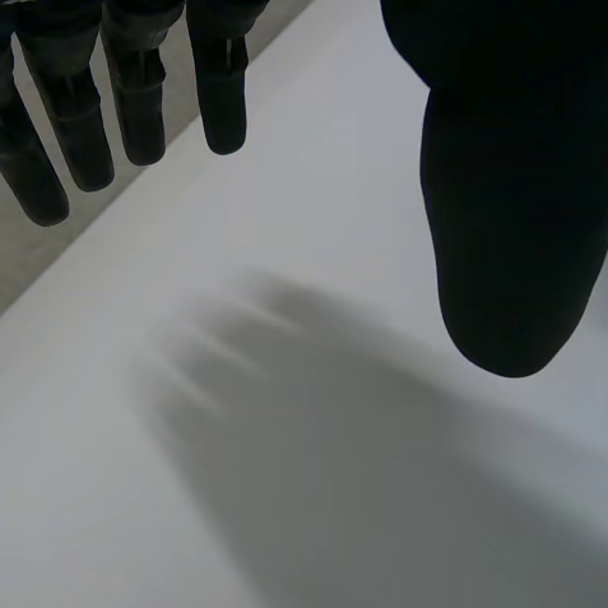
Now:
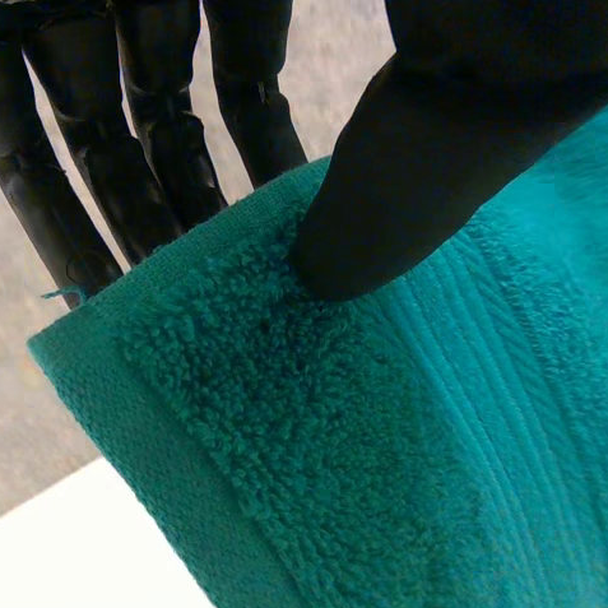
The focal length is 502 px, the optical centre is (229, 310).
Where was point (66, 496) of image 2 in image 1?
[11, 322]
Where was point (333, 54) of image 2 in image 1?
out of view
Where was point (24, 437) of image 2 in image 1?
out of view
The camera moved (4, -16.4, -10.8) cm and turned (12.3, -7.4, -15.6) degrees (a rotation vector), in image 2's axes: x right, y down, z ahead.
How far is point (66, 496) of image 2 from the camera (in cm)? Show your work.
Match in image 1: (11, 322)
Lens distortion: small
Corrected for the turn = (11, 322) rotated by (-12.3, 7.4, 15.6) degrees = (71, 378)
Shift in y = 378 - 496 = -118 px
Pixels from centre = 378 - 310 = 68 px
Depth = (focal length * move down - pixels from centre * move ahead) / shift = (502 * (-16.4) - 68 * (-10.8)) / (-118) = (-8232.8 - (-734.4)) / (-118) = -7498.4 / (-118) = 63.5 cm
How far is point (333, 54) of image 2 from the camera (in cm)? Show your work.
Match in image 1: out of view, so can't triangulate
Estimated depth ~ 69.6 cm
